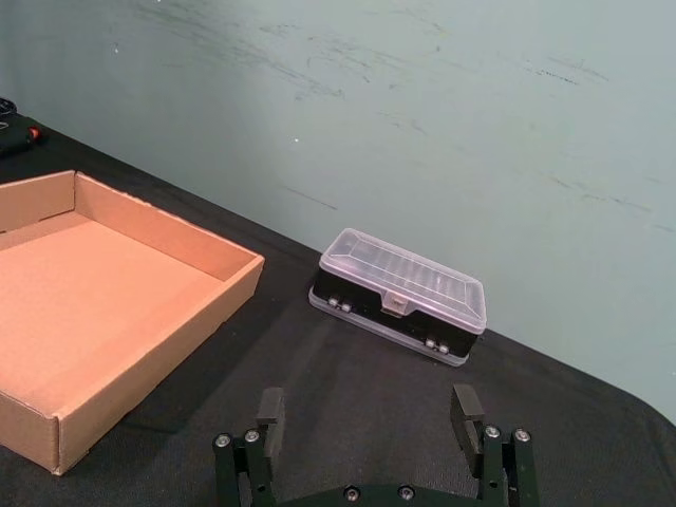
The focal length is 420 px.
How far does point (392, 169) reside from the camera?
0.692 m

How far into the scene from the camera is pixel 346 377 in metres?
0.319

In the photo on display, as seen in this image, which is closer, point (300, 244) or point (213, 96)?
point (300, 244)

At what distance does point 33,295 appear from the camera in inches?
11.26

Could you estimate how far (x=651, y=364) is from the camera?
0.657 m

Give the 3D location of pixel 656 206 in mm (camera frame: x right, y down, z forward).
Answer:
(450, -67, 581)

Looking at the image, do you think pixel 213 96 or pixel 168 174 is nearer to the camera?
pixel 213 96

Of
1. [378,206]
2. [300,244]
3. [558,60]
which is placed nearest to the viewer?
[300,244]

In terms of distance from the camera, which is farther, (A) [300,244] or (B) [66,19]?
(B) [66,19]

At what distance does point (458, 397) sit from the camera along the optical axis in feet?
0.497

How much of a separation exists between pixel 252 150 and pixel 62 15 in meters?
0.475

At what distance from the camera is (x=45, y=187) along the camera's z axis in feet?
1.162

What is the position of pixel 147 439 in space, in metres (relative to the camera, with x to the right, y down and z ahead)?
(-0.104, 0.101, 0.225)

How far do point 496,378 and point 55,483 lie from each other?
33.7 centimetres

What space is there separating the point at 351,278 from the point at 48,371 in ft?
0.732

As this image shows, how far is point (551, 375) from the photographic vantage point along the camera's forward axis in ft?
1.375

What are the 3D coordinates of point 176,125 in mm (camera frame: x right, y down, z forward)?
(-312, -251, 805)

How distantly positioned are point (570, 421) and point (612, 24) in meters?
0.496

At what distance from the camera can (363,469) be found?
0.254 metres

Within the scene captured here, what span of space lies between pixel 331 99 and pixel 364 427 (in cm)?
55.1

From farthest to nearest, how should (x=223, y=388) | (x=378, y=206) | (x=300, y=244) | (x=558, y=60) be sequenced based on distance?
(x=378, y=206), (x=558, y=60), (x=300, y=244), (x=223, y=388)

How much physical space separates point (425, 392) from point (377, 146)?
457 millimetres

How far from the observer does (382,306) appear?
36.6cm
